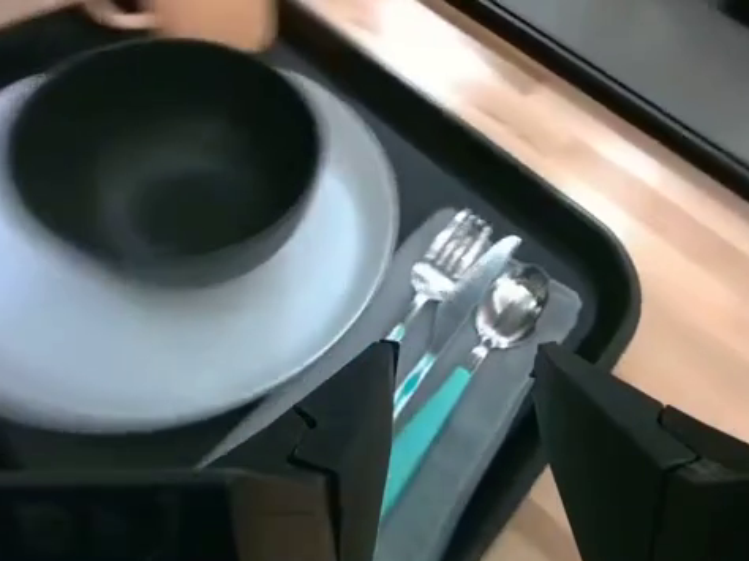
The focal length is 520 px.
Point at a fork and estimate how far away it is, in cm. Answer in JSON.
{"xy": [459, 244], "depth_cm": 33.5}
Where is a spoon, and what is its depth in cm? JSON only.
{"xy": [509, 313], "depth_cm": 32.2}
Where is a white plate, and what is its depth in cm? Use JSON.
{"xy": [84, 353], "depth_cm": 26.7}
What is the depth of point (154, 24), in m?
0.36
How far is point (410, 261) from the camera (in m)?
0.33
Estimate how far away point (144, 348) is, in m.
0.28
